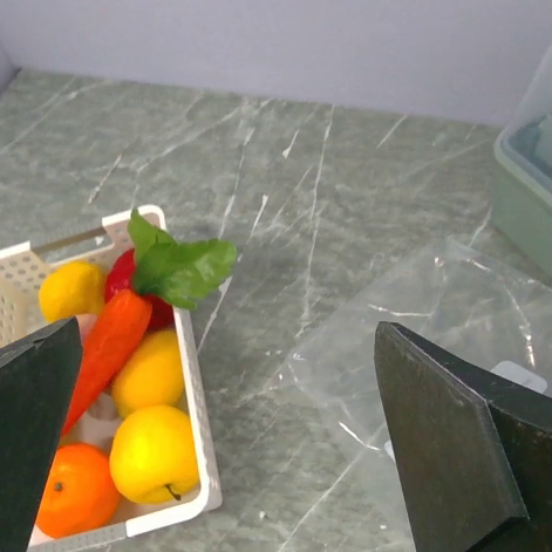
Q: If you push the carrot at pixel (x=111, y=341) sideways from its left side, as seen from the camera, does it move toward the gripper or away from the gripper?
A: Toward the gripper
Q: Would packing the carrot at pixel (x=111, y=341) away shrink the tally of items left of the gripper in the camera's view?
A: Yes
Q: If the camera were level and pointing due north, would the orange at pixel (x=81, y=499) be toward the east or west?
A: West
